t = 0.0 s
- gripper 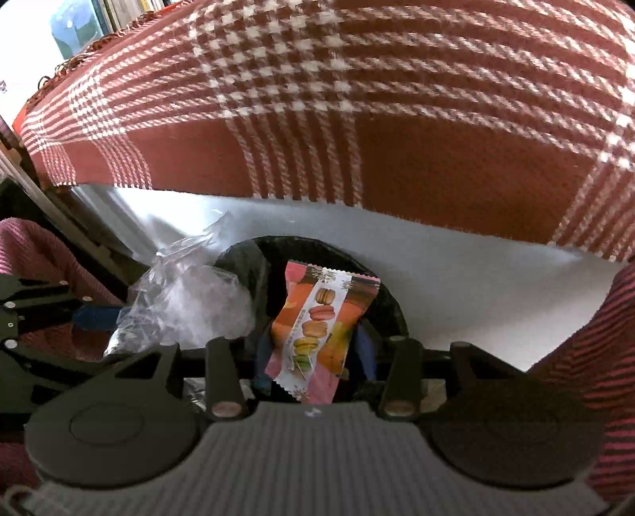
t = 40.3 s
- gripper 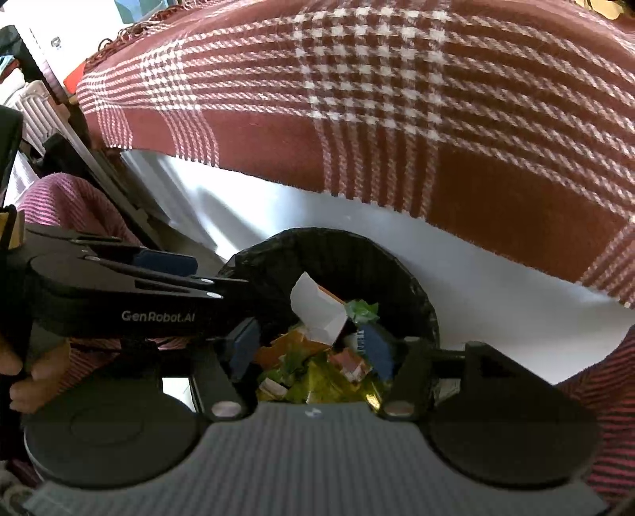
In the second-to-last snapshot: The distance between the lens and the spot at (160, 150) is 215 mm.
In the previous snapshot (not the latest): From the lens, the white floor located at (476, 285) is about 261 mm away.
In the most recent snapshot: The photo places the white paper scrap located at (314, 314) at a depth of 426 mm.
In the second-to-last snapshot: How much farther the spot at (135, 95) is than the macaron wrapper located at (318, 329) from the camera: 31 mm.
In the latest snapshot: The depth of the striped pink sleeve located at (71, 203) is 268 mm.
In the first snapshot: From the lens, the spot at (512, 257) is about 210 mm away.
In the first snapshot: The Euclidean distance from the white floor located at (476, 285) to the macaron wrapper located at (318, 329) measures 202 mm.
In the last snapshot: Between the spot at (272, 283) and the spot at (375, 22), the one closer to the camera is the spot at (375, 22).
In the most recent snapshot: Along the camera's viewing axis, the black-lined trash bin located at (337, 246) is 374 mm out.
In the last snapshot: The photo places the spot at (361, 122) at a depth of 166 mm.
